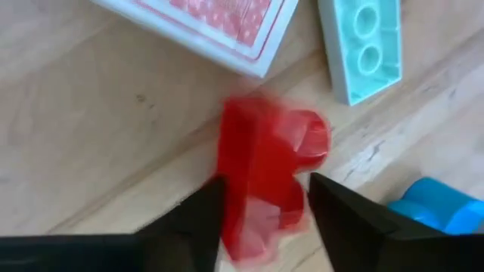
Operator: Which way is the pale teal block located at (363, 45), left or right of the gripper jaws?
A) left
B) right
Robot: B
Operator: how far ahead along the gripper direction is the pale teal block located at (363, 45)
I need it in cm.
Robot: 1.4cm
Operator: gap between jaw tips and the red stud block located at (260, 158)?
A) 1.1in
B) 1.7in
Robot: A
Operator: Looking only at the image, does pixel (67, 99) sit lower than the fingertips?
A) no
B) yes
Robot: A
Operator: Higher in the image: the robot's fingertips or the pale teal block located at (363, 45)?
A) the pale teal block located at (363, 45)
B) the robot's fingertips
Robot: A
